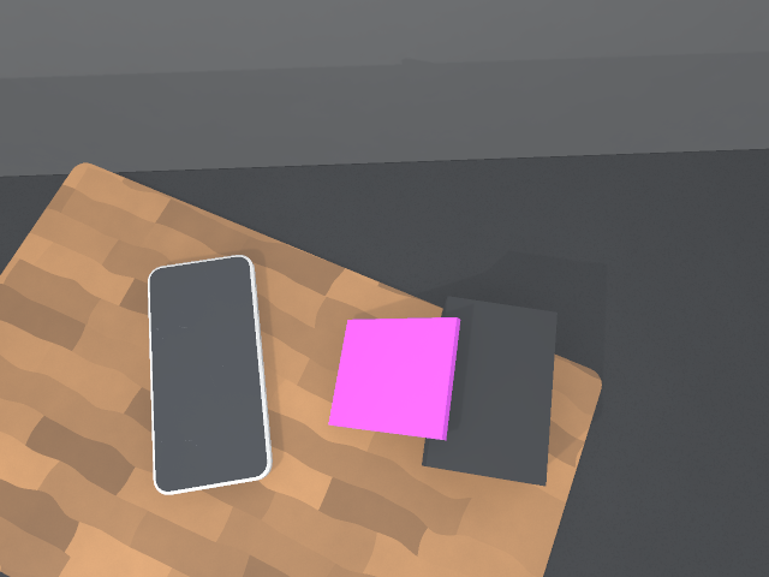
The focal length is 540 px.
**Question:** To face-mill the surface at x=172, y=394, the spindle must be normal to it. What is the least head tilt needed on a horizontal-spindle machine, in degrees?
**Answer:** 90

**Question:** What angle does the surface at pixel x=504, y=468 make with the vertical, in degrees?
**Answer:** 90

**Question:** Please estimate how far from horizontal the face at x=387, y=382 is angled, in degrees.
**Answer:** 35

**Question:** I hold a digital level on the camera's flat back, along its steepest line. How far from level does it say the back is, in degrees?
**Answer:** 18

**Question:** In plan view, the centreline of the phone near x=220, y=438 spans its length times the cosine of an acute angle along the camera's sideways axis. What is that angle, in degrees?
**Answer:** 81

